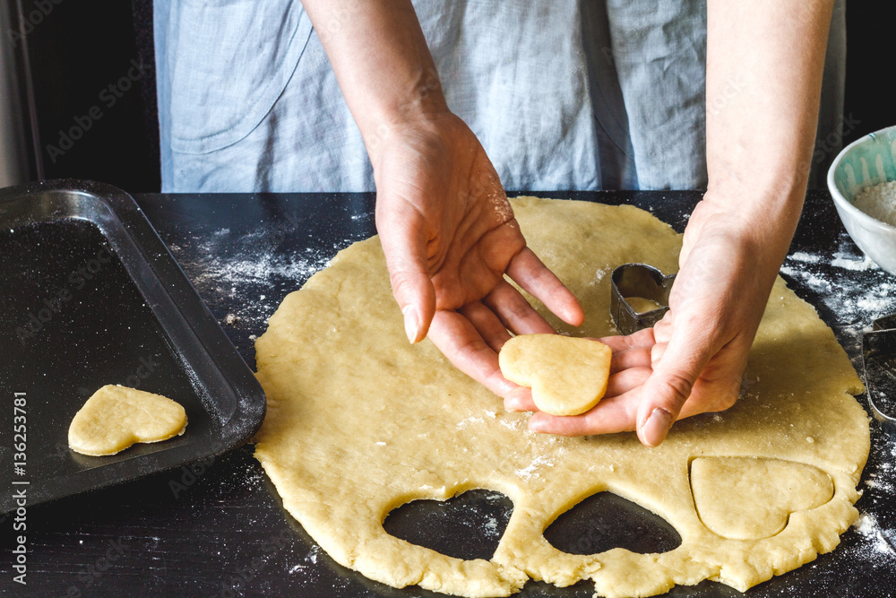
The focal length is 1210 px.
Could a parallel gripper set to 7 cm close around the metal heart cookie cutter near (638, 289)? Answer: yep
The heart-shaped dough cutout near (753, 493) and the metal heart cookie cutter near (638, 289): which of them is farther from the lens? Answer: the metal heart cookie cutter
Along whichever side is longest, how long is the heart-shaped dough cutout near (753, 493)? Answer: 6.8 cm
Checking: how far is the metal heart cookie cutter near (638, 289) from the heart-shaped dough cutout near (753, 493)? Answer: 18.2 cm
